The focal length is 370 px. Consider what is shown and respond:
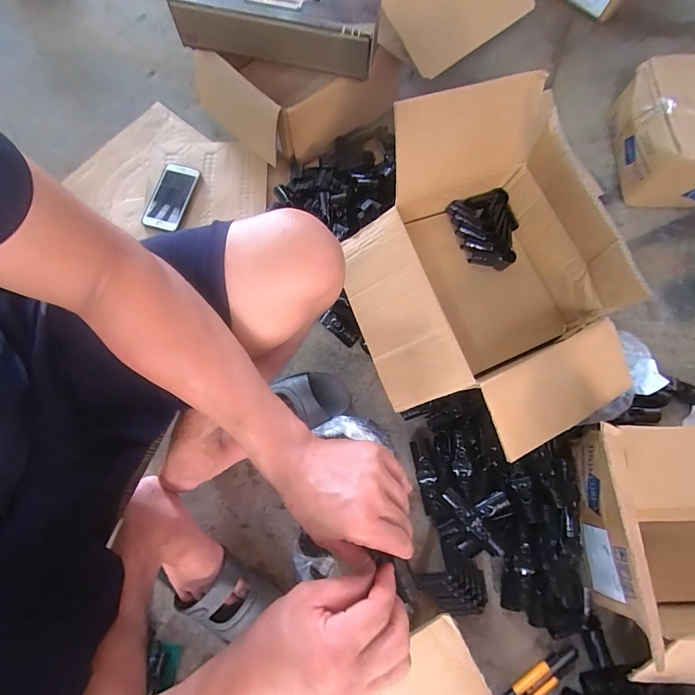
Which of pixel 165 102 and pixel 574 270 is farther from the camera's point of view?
pixel 165 102

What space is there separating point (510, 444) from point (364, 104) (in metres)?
0.780

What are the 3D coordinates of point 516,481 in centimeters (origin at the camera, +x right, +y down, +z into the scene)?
(29.1, 23.0, 64.0)

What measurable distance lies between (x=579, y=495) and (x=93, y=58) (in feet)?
5.260

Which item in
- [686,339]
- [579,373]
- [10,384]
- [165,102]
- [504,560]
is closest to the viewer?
[10,384]

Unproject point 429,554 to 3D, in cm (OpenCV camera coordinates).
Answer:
(14.4, 36.7, 65.5)

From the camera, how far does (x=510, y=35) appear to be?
1048 millimetres

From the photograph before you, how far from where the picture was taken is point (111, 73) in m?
1.028

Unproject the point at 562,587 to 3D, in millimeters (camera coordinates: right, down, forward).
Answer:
(351, 392, 607)

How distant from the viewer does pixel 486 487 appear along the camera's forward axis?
0.660 meters

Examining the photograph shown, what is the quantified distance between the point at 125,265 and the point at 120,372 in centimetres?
16.4

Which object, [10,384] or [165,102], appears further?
[165,102]

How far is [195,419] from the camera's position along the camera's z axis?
501mm

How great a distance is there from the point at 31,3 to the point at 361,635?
1.730 meters

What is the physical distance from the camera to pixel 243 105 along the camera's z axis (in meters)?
0.834

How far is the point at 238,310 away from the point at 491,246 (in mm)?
516

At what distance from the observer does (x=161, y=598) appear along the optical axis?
2.012 ft

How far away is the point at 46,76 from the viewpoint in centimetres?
96.6

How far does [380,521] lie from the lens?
31.5cm

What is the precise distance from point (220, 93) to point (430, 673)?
45.57 inches

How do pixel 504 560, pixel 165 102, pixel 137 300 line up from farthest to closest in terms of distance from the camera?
pixel 165 102, pixel 504 560, pixel 137 300

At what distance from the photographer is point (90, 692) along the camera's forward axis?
0.354m

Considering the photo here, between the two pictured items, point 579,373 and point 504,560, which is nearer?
point 579,373
